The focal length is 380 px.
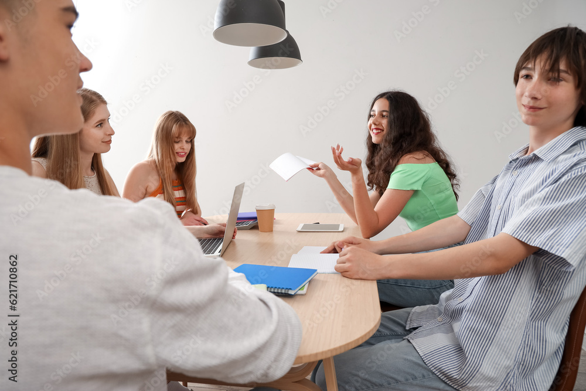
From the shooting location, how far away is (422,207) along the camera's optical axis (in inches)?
69.9

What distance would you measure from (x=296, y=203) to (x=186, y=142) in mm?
1556

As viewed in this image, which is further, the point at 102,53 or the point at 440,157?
the point at 102,53

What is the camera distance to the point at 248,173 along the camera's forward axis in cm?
388

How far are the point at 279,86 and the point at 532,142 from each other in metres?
2.93

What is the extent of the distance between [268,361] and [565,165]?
30.6 inches

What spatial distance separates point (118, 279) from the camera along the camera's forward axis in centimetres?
43

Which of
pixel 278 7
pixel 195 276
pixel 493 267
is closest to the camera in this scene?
pixel 195 276

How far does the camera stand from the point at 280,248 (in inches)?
57.9

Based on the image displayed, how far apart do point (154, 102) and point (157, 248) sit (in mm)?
3837

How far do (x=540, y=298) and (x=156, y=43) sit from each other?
13.1 feet

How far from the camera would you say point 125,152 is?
4020mm

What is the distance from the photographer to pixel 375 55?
358 cm

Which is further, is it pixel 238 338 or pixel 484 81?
pixel 484 81

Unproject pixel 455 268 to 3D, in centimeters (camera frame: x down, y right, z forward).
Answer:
(18, 40, 94)

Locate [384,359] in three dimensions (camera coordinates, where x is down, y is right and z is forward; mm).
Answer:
(405, 226, 942)

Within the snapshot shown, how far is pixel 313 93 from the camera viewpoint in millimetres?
3672

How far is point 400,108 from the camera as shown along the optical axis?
2.05 m

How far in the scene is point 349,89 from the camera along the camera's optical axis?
11.9 ft

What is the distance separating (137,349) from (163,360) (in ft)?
0.11

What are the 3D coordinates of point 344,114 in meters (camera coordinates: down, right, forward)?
(-0.78, 0.50, 3.65)

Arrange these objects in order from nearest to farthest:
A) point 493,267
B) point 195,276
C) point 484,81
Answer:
point 195,276 → point 493,267 → point 484,81

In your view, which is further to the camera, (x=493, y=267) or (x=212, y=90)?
(x=212, y=90)
